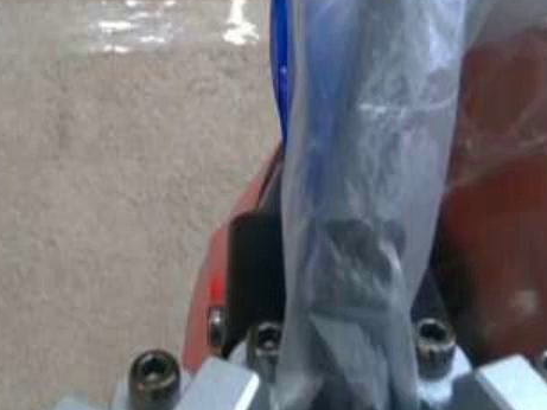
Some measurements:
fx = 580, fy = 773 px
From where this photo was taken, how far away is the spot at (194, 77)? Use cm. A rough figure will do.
I'd say 53 centimeters.
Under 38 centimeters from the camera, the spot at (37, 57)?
no
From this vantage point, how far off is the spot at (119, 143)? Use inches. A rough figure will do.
Roughly 19 inches from the viewpoint.
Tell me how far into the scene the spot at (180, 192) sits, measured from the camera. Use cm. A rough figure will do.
49 centimeters from the camera.
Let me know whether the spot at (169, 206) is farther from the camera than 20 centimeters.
yes
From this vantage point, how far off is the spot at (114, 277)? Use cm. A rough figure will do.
Approximately 45 centimeters.
